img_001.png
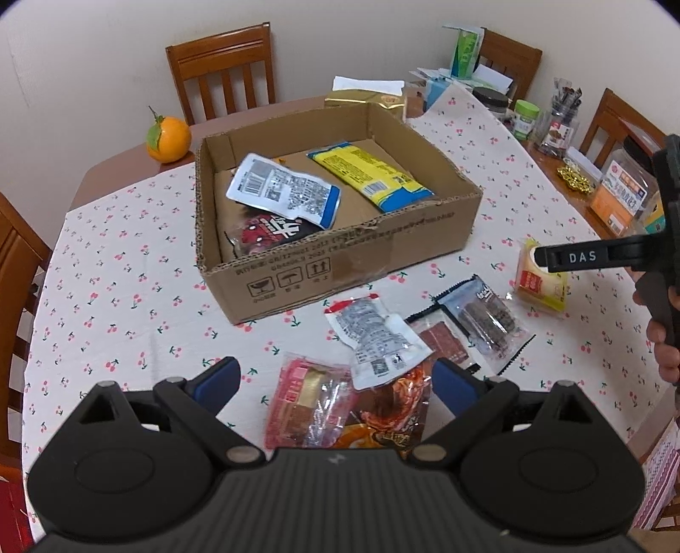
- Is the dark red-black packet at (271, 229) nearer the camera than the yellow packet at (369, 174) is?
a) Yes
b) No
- a)
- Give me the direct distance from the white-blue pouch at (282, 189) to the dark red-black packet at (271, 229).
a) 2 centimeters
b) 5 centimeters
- b)
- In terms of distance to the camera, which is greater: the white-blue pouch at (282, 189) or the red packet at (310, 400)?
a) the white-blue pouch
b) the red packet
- a)
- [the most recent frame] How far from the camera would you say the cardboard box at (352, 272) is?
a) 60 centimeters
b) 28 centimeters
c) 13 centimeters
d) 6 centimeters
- b)
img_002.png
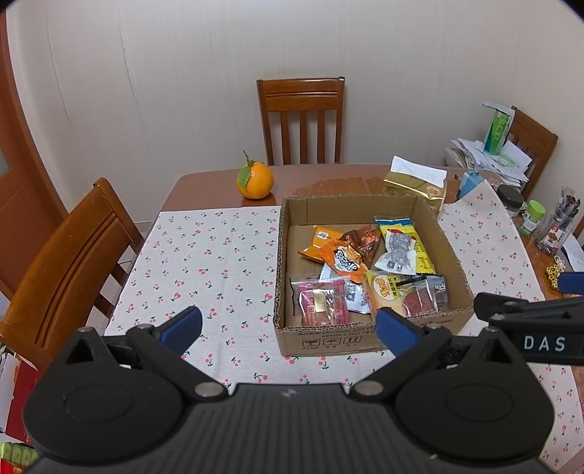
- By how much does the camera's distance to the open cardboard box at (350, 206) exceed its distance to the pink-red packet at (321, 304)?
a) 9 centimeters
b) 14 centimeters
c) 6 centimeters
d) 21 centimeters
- b)
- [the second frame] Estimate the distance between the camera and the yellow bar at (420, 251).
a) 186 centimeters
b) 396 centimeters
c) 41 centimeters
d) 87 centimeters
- c)
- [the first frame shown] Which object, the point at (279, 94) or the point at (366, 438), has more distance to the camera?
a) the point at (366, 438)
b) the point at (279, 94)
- b)
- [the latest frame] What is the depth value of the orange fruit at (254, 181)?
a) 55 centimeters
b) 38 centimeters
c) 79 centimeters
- a)
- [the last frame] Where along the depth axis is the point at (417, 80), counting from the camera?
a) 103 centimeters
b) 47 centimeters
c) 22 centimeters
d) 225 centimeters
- a)
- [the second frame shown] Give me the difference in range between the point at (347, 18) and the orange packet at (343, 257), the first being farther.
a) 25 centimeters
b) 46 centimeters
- b)
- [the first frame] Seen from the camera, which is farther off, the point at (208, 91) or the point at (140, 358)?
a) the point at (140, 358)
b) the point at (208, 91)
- b)
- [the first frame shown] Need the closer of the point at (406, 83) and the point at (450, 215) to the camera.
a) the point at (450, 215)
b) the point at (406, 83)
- a)
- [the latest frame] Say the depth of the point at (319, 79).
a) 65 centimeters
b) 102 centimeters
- b)
